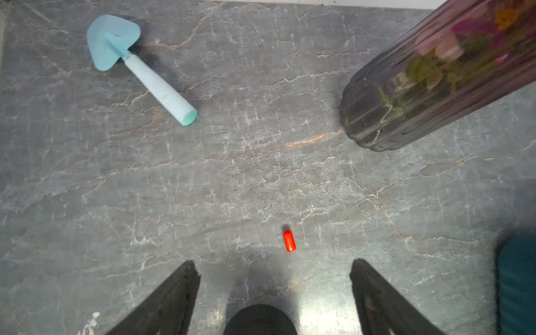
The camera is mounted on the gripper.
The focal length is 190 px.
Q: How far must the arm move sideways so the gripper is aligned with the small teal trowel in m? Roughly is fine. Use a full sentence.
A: Laterally, the small teal trowel lies away from the gripper tips by 0.20 meters to the left.
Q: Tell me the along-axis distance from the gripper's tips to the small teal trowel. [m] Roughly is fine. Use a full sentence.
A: In the pointing direction, the distance still to close between the jaws and the small teal trowel is 0.22 meters.
